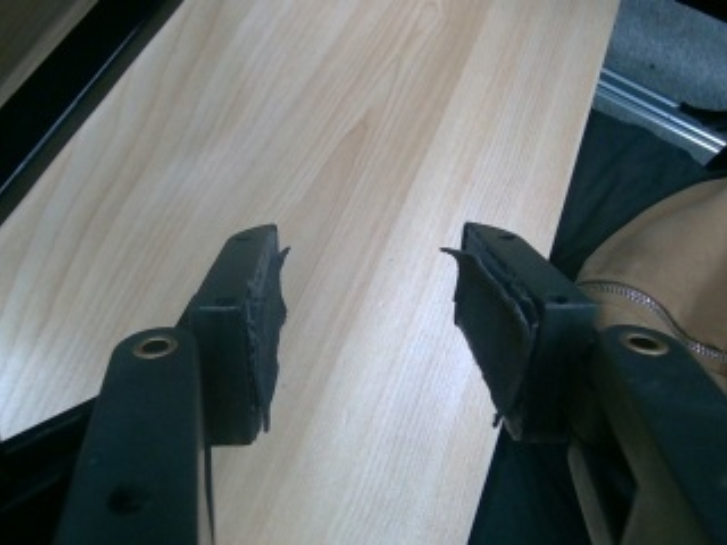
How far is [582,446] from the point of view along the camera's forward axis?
7.8 centimetres

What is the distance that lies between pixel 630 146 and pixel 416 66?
8.69 inches

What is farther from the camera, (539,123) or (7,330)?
(539,123)

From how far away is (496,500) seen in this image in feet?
0.984

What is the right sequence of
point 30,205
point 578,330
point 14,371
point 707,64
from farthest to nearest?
point 707,64, point 30,205, point 14,371, point 578,330

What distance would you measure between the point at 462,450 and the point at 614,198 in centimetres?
25.9

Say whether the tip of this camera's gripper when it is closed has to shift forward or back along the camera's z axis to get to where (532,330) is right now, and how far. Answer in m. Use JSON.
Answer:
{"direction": "back", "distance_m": 0.033}

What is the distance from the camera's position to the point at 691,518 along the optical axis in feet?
0.162

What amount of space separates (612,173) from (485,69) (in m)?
0.159

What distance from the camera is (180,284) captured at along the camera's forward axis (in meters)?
0.224

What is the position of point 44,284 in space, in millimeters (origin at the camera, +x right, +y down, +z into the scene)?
(-143, 6, 212)

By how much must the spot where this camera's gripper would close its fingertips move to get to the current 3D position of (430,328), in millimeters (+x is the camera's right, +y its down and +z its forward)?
(29, 25, 131)

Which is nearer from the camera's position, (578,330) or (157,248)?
(578,330)

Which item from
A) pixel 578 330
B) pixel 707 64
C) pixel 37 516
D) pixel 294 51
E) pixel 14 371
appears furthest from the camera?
pixel 707 64

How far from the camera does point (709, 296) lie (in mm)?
297

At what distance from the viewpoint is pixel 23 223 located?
0.218m

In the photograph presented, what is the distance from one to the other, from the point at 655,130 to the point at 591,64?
928mm

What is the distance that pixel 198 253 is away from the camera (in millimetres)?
231

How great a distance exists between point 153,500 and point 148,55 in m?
0.273

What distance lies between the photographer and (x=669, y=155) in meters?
0.417

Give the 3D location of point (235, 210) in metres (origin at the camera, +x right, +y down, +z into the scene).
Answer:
(-0.064, -0.031, 0.242)

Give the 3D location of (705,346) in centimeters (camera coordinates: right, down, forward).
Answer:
(19.3, 4.2, 28.8)

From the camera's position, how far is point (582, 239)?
0.377 metres

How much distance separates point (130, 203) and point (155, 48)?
0.309 ft

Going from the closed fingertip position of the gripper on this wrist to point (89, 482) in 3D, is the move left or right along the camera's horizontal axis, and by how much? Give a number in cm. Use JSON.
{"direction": "left", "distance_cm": 3.2}

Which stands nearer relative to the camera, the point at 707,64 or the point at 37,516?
the point at 37,516

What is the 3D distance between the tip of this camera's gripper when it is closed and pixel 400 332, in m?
0.131
